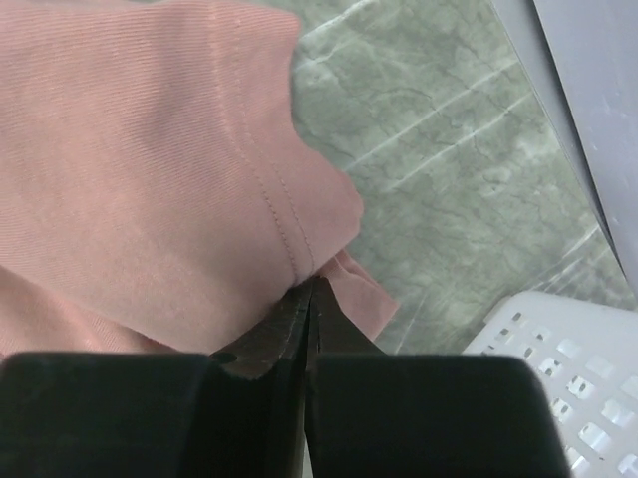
[INFO] depth reading for the point at [586, 285]: 23.0 cm.
[INFO] direct distance the point at [337, 316]–the point at [196, 227]: 5.1 cm.
[INFO] the point at [265, 365] or the point at [255, 233] in front: The point at [265, 365].
[INFO] camera depth of the point at [278, 235]: 13.0 cm.
[INFO] the point at [196, 227] z distance from camera: 11.9 cm.
[INFO] lens-to-point at [337, 316] distance: 10.1 cm.
[INFO] the point at [333, 324] distance from lens: 9.5 cm.
